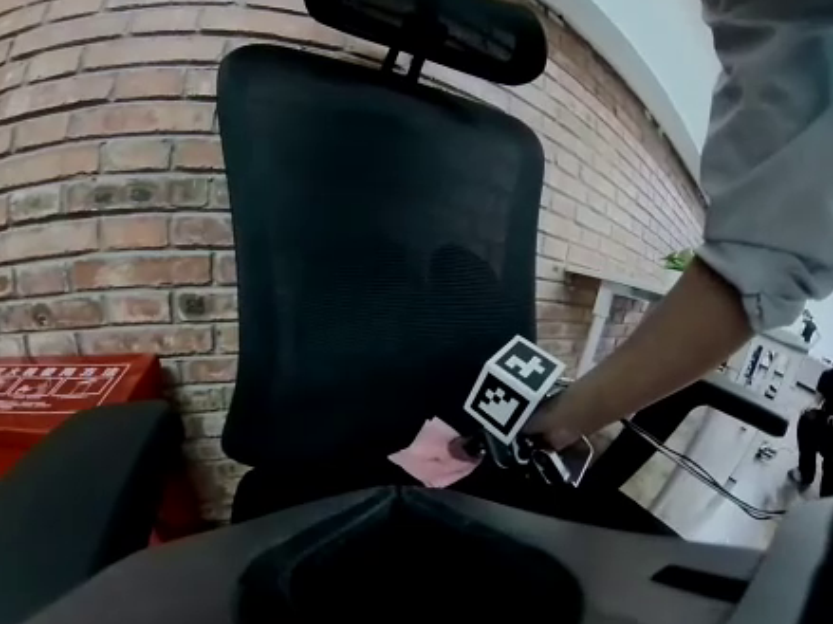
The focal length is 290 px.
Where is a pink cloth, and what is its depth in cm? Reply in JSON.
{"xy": [425, 459], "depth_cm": 40.3}
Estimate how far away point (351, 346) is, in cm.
35.3
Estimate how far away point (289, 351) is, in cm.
31.8
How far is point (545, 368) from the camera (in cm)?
26.4
